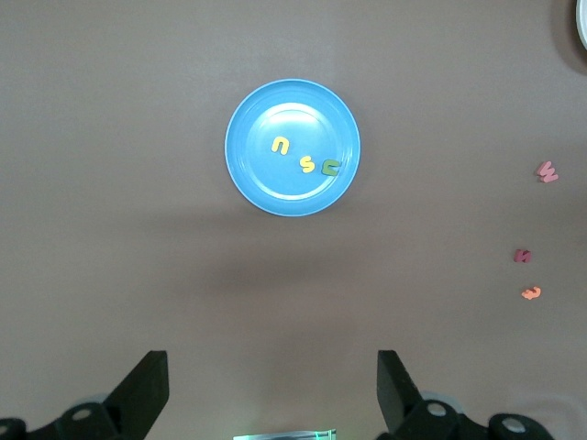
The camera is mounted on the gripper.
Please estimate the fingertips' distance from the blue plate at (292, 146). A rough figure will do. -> 41 centimeters.
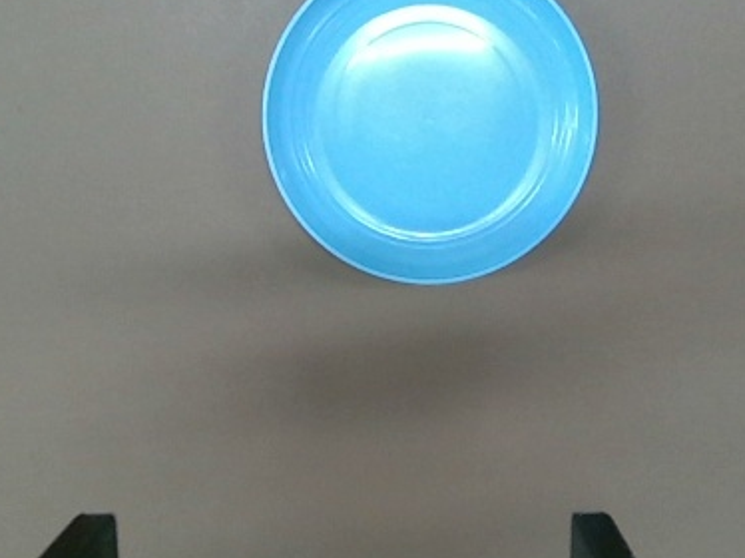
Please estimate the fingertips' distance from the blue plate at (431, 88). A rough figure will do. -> 34 centimeters.
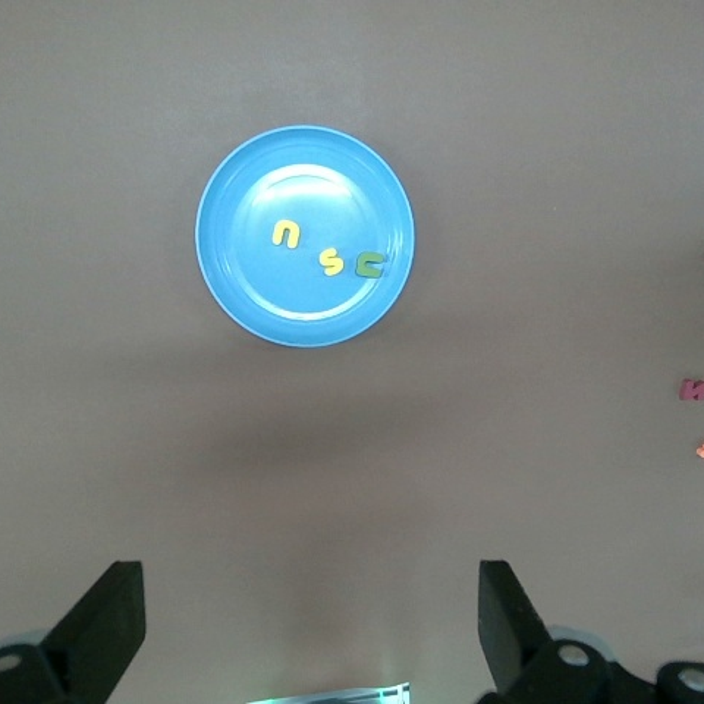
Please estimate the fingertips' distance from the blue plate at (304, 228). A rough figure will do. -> 41 centimeters.
